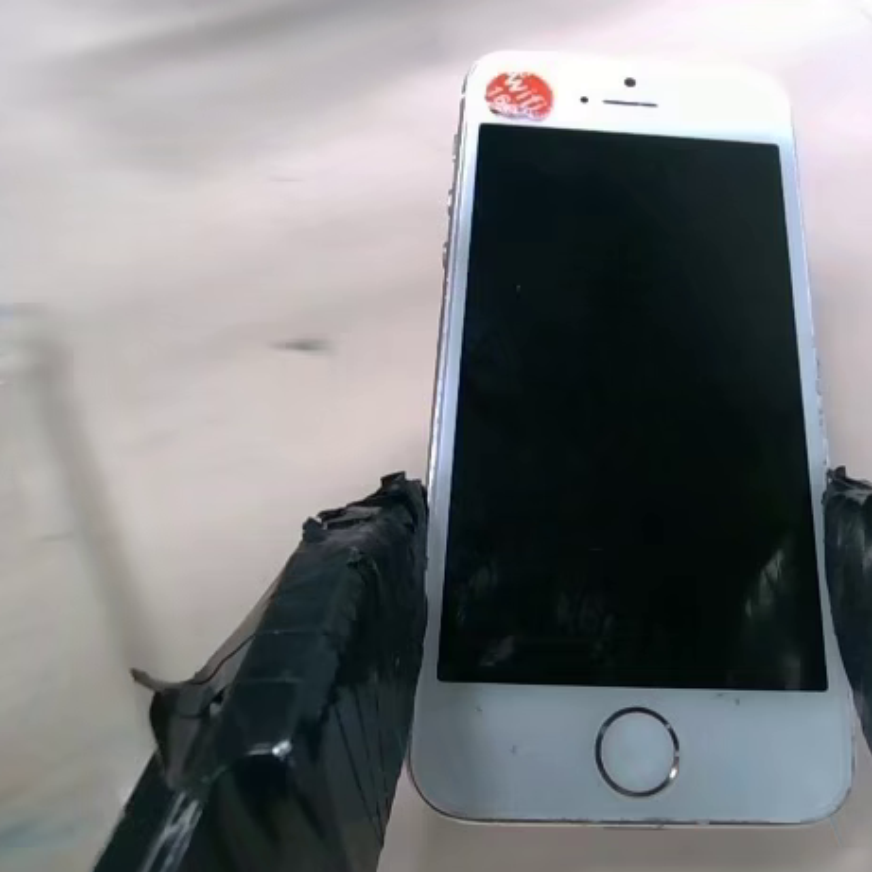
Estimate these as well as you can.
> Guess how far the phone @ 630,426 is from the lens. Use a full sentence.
Measured from the camera, the phone @ 630,426 is 4.2in away.
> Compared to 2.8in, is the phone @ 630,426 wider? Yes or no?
no
